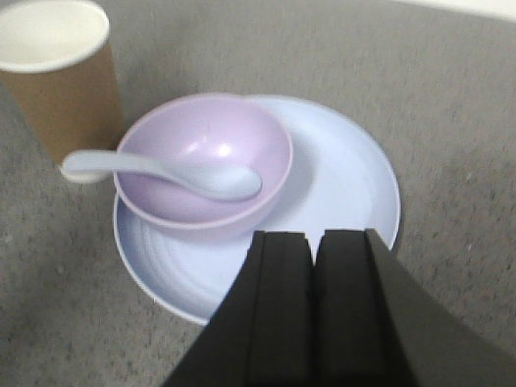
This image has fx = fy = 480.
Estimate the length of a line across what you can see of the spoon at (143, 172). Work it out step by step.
Actual size ≈ 14.9 cm
Endpoints: (63, 163), (260, 186)
Apparent size = √((260 - 63)² + (186 - 163)²) = 198 px
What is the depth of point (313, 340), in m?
0.079
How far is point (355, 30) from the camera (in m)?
0.613
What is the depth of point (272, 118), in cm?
40.2
